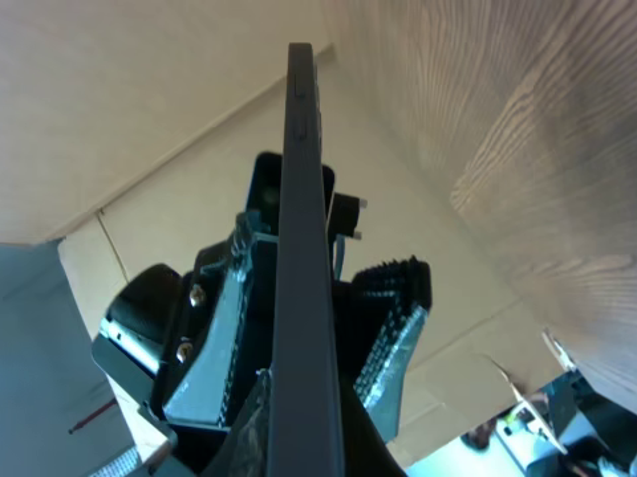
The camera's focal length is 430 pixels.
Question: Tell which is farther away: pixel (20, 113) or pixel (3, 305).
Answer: pixel (3, 305)

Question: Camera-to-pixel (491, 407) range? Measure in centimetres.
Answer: ~82.8cm

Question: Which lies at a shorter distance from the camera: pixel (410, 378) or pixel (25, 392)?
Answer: pixel (410, 378)

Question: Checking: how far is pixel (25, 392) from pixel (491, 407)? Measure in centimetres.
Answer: ~265.7cm

